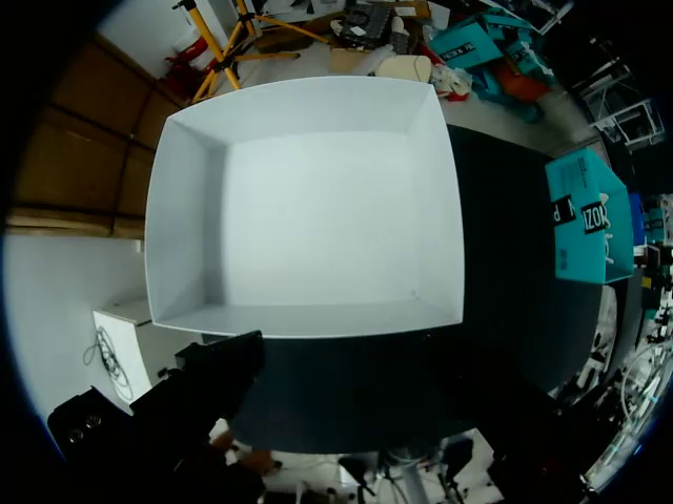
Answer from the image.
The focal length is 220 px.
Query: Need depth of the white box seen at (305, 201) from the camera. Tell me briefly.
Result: I'd say 339 mm.
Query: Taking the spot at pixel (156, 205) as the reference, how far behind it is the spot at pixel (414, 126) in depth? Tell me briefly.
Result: The spot at pixel (414, 126) is farther by 79 mm.
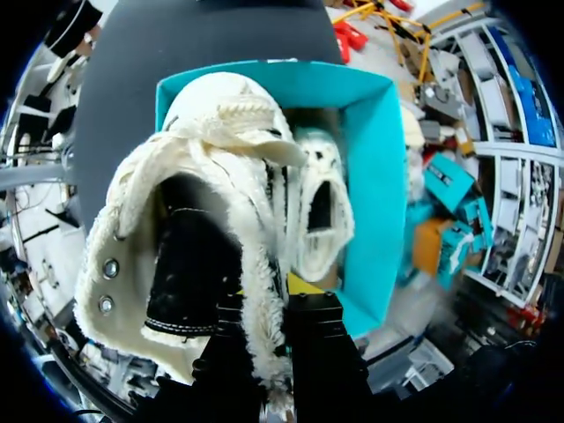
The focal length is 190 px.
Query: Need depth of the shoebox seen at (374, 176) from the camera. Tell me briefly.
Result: I'd say 260 mm.
